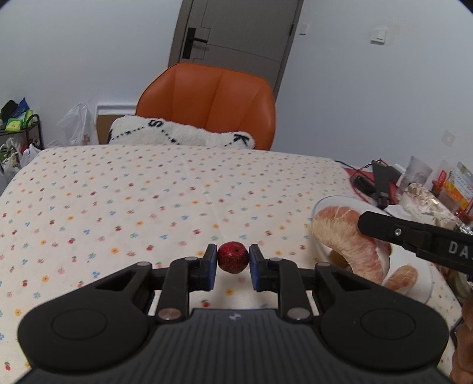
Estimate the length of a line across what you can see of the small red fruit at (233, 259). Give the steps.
Actual span ≈ 2.1 cm
Edges: (233, 241), (233, 273)
Apparent span = 273 − 241 = 32 px
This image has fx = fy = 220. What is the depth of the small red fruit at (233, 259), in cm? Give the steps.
Distance = focal length × actual span ÷ apparent span = 220 × 2.1 ÷ 32 = 14.4 cm
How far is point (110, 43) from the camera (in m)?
1.024
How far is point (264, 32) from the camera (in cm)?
130.0
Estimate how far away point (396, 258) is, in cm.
25.7
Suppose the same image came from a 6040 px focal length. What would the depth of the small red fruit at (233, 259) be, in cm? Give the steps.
Distance = focal length × actual span ÷ apparent span = 6040 × 2.1 ÷ 32 = 396.4 cm
